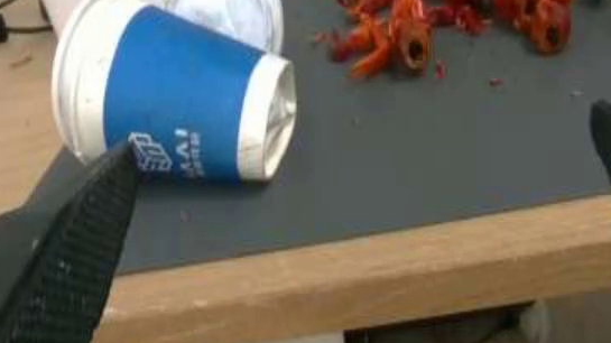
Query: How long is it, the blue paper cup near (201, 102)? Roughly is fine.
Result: 6 inches
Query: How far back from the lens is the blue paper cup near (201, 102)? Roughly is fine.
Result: 12 inches
